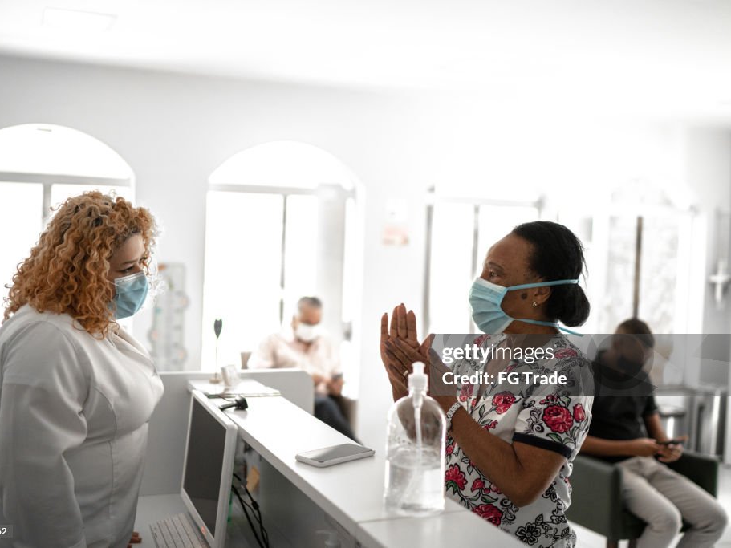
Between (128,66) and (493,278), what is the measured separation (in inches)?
144

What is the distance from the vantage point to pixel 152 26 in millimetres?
3630

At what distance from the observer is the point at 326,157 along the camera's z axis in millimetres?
5136

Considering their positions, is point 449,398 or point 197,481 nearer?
point 449,398

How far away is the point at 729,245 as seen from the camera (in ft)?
20.8

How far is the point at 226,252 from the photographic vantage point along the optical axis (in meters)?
5.81

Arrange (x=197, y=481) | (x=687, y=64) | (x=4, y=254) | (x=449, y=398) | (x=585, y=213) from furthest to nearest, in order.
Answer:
(x=585, y=213) > (x=4, y=254) > (x=687, y=64) > (x=197, y=481) > (x=449, y=398)

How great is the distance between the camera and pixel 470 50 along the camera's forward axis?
4.00 metres

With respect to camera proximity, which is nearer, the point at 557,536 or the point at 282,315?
the point at 557,536

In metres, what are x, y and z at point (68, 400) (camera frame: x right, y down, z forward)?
(-0.64, 0.27, 1.57)

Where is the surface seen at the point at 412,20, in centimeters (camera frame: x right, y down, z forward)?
(22, -119, 346)

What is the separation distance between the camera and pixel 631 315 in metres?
6.32

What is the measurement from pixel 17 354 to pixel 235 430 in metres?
0.53

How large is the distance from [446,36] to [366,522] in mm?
3024

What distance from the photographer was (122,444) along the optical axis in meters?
1.76

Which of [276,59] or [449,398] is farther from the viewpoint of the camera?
[276,59]

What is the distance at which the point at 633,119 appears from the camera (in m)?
5.92

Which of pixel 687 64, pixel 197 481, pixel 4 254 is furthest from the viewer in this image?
pixel 4 254

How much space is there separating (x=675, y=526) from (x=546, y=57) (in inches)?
97.8

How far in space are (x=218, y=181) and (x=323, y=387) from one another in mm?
1814

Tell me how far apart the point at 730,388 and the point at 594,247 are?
1.53 meters

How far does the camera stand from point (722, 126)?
613 centimetres

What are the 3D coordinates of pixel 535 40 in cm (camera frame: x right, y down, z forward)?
(87, -119, 376)
